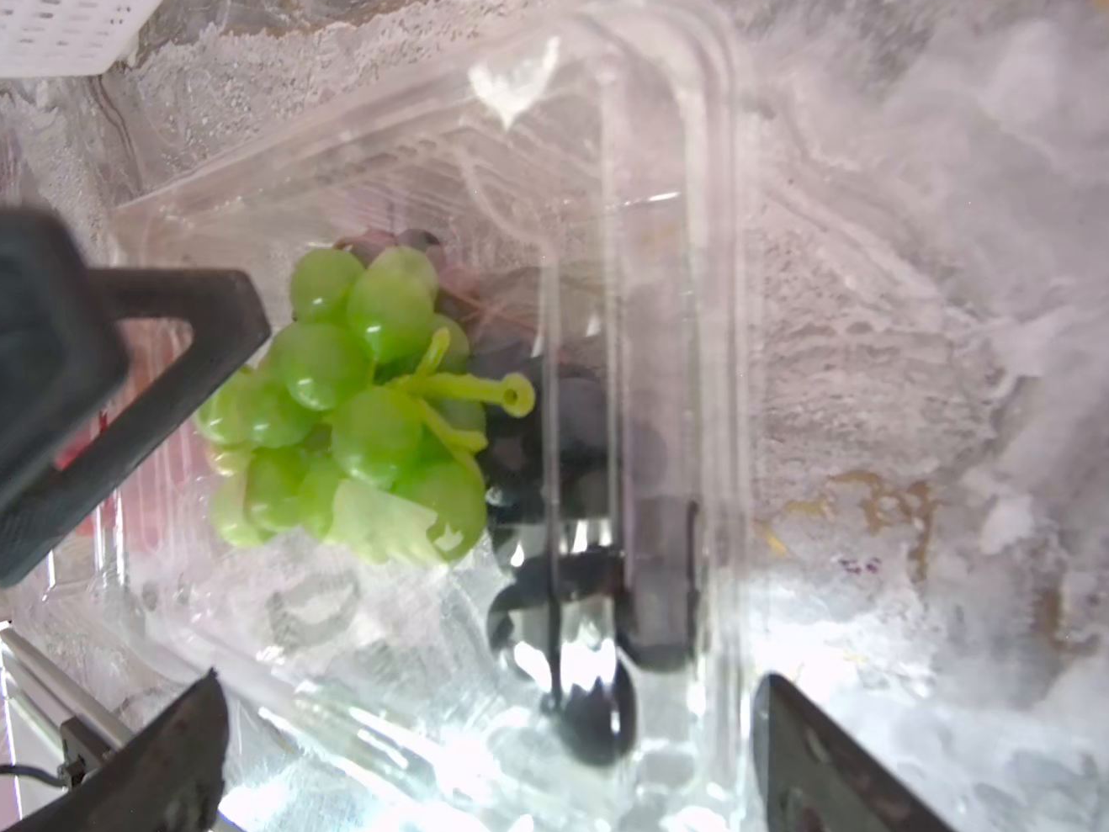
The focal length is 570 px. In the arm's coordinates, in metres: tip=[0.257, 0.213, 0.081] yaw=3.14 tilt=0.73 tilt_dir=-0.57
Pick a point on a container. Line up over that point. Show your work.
Container: pixel (549, 150)
Where the gripper would land: (643, 570)
Gap right in the picture: about -0.028 m
Gap up in the picture: about 0.105 m
Picture right, in the arm's axes = (cos(yaw), sin(yaw)) = (cos(3.14), sin(3.14)) = (-1.000, 0.002)
Picture up, in the arm's axes = (-sin(yaw), cos(yaw)) = (-0.002, -1.000)
Move = gap right * picture right + gap up * picture up = -0.028 * (-1.000, 0.002) + 0.105 * (-0.002, -1.000) = (0.028, -0.105) m
Goal = tip + move = (0.257, 0.213) + (0.028, -0.105) = (0.285, 0.108) m
Distance to move = sqrt(0.028^2 + (-0.105)^2) = 0.109 m
Lined up before the move (within 0.02 m)? 0.109 >= 0.02, so no
